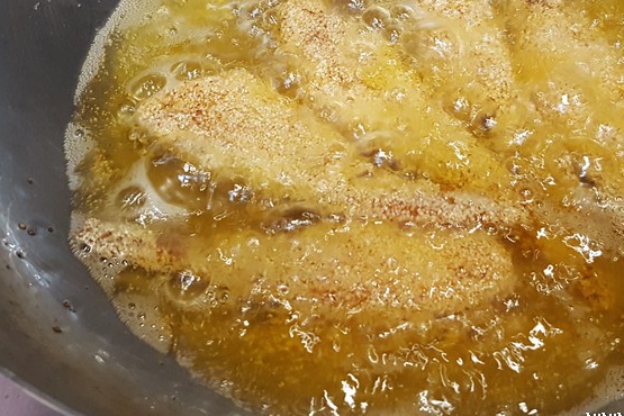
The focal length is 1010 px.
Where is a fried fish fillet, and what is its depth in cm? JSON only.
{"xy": [323, 265], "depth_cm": 28.9}
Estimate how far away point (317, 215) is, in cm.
30.0
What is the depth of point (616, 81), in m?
0.331
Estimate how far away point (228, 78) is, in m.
0.330
